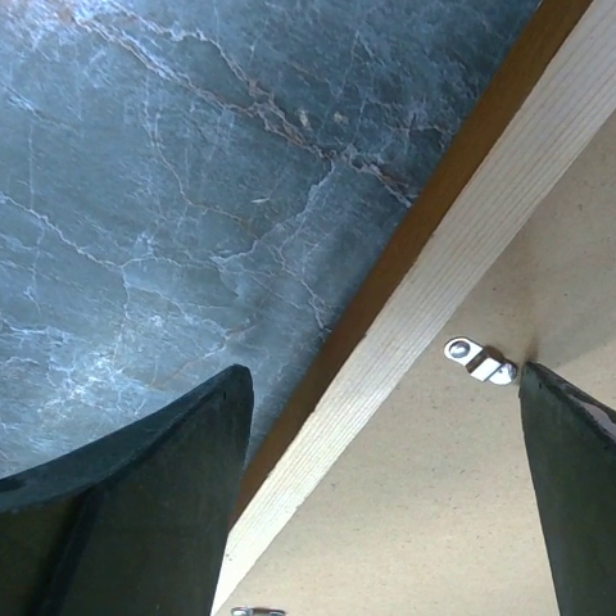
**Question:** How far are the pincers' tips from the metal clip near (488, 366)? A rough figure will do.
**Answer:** roughly 3 cm

